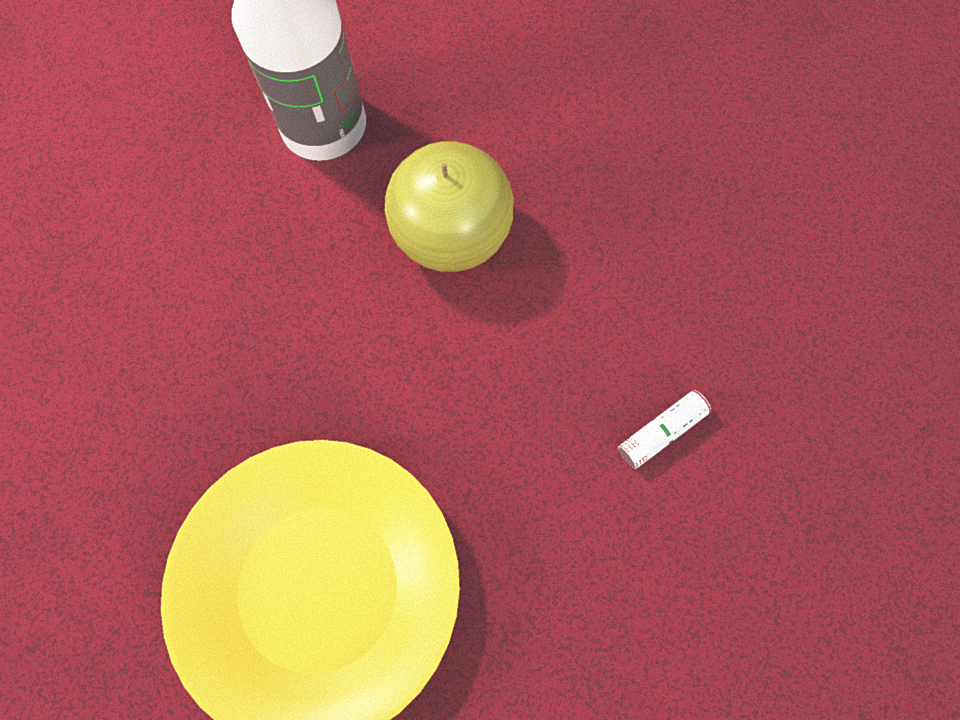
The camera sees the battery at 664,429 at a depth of 0.427 meters.
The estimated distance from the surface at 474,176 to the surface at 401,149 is 0.095 meters.
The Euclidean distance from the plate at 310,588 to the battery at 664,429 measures 0.193 meters.
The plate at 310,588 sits 0.417 meters from the camera.
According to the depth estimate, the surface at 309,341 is 0.463 meters from the camera.
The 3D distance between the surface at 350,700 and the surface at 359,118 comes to 0.314 meters.
